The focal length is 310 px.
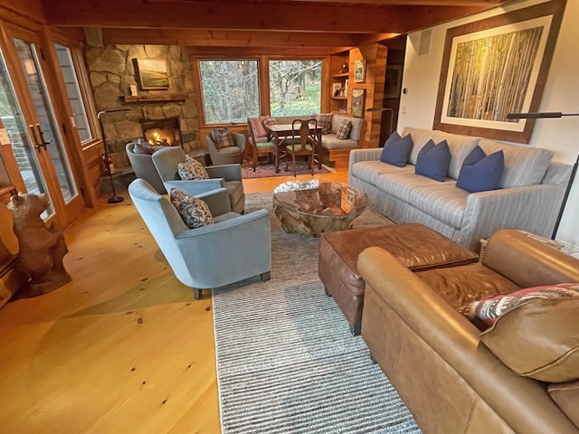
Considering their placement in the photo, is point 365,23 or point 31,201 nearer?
point 31,201

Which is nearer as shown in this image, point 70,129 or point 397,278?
point 397,278

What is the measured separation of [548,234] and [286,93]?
18.4 ft

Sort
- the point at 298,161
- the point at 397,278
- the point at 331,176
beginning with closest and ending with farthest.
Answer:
the point at 397,278
the point at 331,176
the point at 298,161

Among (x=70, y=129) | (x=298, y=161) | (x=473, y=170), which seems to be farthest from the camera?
(x=298, y=161)

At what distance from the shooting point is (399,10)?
4203mm

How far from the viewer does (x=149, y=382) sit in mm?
1613

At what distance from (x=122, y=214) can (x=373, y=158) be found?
10.9ft

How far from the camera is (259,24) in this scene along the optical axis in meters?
3.87

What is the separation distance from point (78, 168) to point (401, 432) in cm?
439

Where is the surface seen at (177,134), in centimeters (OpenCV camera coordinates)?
(-222, -165, 615)

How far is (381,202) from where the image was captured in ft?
11.9

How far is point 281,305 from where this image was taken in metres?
2.15

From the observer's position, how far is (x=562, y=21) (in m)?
2.52

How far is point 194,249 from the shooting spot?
1992 mm

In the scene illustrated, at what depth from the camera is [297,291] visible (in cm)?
229

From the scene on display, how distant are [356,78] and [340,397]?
5.74 metres

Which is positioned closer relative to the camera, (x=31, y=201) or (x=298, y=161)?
(x=31, y=201)

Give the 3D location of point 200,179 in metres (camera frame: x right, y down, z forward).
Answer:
(-0.89, -0.37, 3.07)

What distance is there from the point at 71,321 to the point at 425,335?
85.3 inches

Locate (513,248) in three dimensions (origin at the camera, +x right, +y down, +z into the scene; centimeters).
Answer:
(118, 16, 162)

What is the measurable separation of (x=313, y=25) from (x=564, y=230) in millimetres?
3621

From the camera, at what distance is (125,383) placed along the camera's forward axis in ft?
5.26
